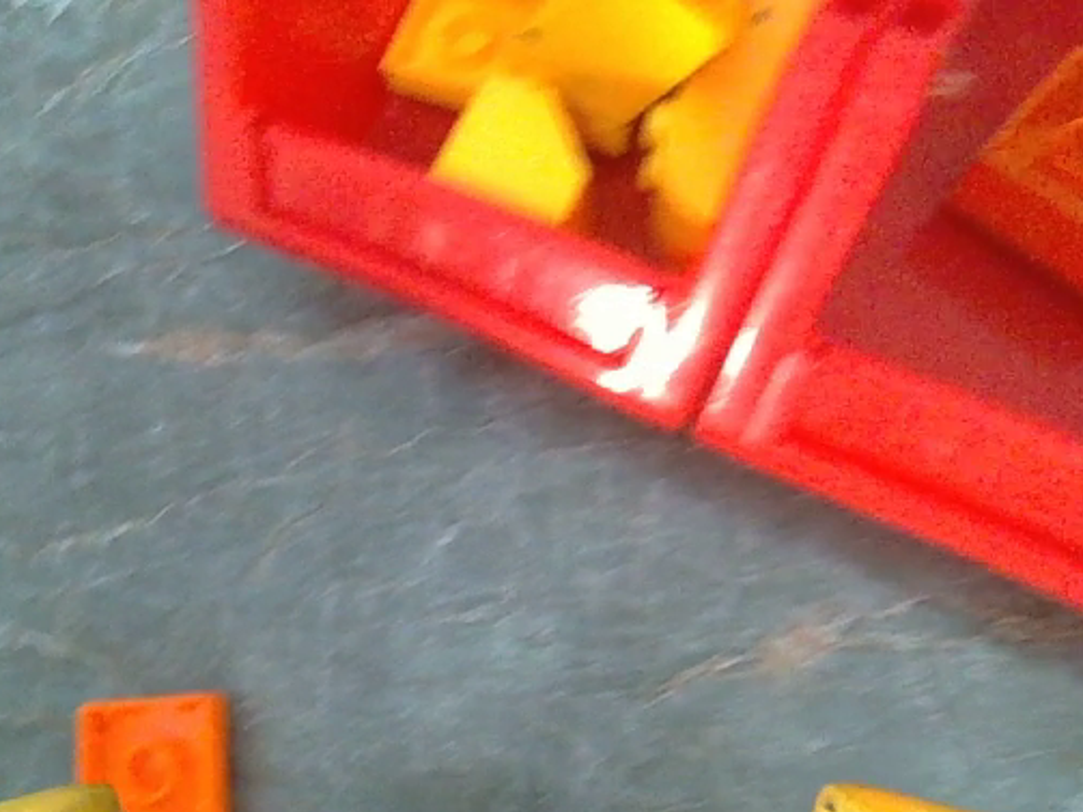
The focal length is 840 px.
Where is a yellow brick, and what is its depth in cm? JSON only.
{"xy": [513, 151], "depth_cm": 17.9}
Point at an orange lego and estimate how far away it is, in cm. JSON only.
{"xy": [156, 748], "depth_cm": 18.8}
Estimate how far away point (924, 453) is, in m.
0.150
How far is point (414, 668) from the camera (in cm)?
19.6
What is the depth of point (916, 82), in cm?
12.1
